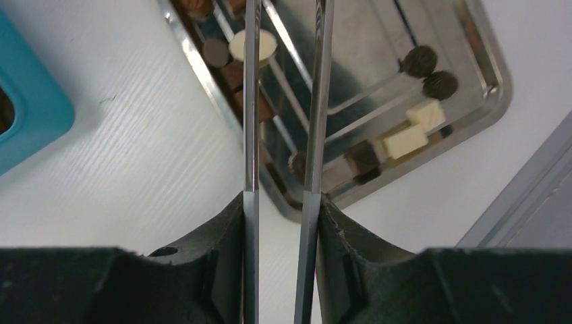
Q1. Please report the distance between the fingertips and the teal box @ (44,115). Measure in millimeters. Digits only.
A1. 211

Q2. Does the long metal tweezers @ (314,195) lie closer than 50 mm to the tips of the claw?
A2. yes

